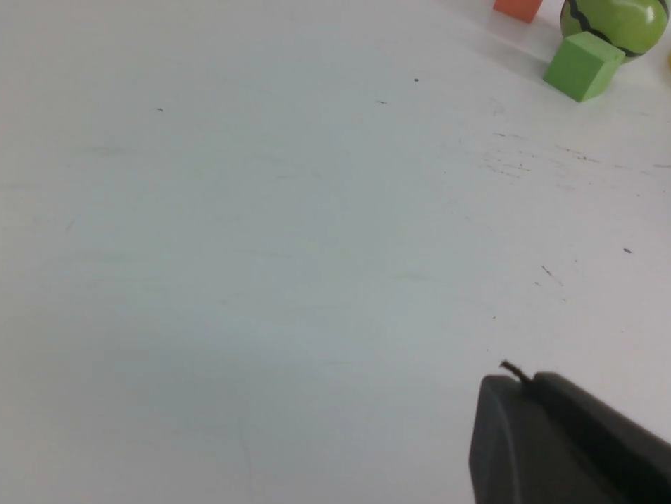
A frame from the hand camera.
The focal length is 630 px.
<question>Can you estimate how wide the green cube actually is? No need to be exact. Spell it out.</question>
<answer>five centimetres</answer>
<question>Find the depth of the green cube. No need to be exact. Spell it out.</question>
<answer>forty-five centimetres</answer>
